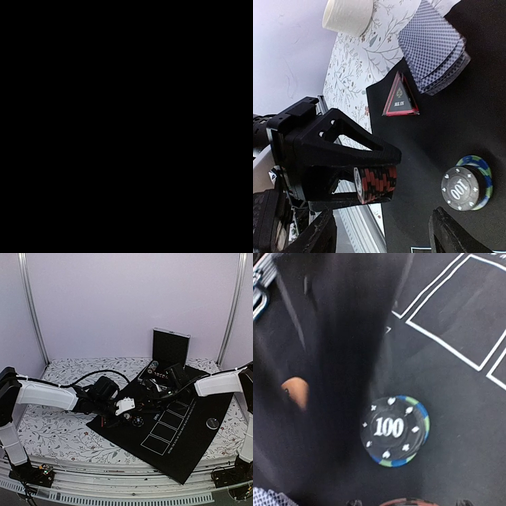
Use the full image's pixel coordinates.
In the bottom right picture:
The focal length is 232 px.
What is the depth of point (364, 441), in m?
0.138
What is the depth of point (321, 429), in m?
0.172
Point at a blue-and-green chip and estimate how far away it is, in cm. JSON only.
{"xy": [422, 423], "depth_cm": 13.6}
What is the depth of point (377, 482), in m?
0.154
